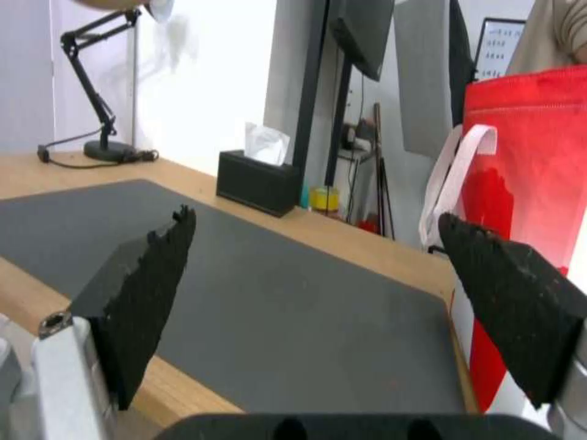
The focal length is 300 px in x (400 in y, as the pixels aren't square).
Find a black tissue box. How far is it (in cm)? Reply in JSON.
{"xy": [263, 187], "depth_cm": 79.6}
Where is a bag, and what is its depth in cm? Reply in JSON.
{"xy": [523, 191], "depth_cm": 29.0}
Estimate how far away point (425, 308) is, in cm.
53.9
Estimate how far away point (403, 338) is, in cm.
45.3
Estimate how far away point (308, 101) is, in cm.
102.2
